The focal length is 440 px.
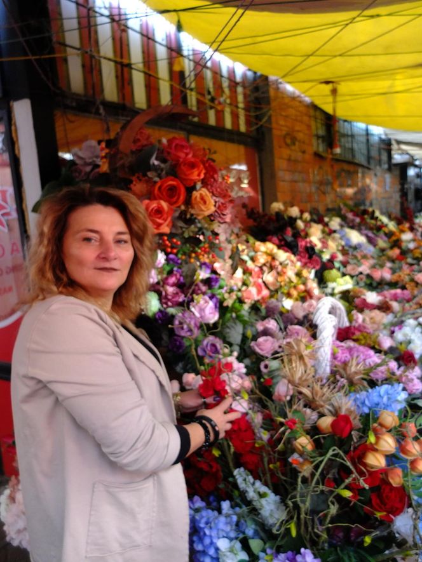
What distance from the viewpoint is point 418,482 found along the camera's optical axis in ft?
2.81

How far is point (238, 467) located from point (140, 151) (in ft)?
3.31

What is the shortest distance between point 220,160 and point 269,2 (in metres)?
1.85

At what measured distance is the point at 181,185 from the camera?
1.36 m

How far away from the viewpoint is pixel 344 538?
0.92m

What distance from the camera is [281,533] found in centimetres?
92

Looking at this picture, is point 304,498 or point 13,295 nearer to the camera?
point 304,498

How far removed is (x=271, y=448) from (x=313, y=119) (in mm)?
4088

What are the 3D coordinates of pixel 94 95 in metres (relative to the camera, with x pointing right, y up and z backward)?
(-0.55, 0.88, -2.08)

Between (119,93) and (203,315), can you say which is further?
(119,93)

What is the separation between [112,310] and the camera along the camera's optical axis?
3.50 ft

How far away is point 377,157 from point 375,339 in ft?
19.3

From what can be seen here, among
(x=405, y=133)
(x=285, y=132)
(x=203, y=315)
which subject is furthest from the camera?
(x=405, y=133)

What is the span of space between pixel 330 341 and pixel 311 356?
0.31 metres

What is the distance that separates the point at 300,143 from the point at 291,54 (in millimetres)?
2055

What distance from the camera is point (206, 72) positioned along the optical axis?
10.1 ft

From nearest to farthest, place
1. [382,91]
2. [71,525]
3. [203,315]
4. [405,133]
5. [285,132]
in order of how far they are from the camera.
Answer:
[71,525]
[203,315]
[382,91]
[285,132]
[405,133]

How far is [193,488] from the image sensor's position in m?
1.17

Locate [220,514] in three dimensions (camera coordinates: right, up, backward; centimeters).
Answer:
(2, -57, -108)

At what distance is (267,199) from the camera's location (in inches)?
148

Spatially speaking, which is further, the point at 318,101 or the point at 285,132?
the point at 285,132

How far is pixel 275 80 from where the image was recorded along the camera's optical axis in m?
2.94

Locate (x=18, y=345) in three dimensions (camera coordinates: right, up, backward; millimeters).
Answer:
(-347, -116, -795)
